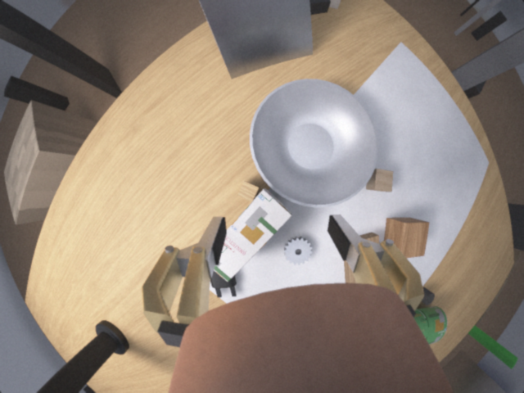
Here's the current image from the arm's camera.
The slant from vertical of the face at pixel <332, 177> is 55°.
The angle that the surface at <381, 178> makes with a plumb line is 90°.
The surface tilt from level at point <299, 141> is 0°.
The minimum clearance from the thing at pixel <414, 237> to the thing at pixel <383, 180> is 1.5 inches.
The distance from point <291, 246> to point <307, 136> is 5.7 inches.
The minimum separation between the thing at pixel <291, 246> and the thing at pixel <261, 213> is 1.2 inches.
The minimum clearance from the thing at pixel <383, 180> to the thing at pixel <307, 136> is 0.6 inches.
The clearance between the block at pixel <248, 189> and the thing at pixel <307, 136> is 0.8 inches.
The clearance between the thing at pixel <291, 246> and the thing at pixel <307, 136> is 2.1 inches.
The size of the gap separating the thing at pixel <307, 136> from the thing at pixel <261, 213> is 0.2 inches.
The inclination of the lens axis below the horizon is 86°.
